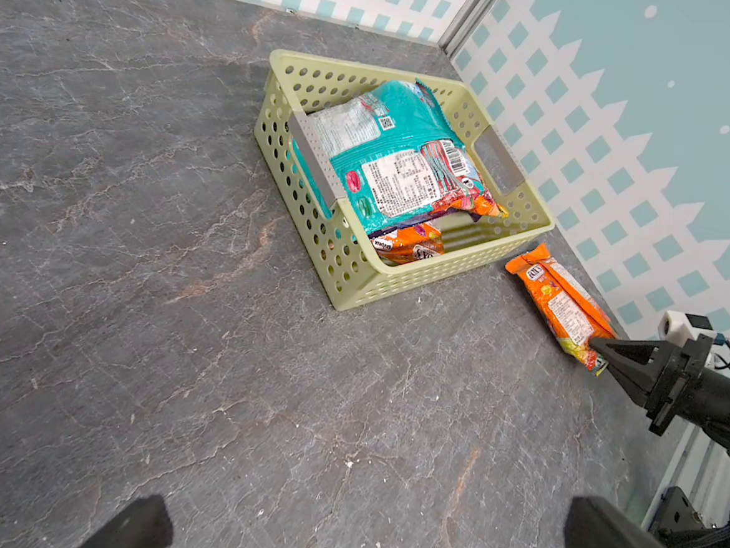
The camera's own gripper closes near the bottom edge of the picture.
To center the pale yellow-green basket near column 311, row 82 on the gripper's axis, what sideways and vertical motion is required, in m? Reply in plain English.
To center the pale yellow-green basket near column 311, row 82 on the tool axis, the gripper moves 0.046m to the left and 0.071m up.
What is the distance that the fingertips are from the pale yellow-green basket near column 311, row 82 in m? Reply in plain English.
Measured from the fingertips, the pale yellow-green basket is 0.383m away.
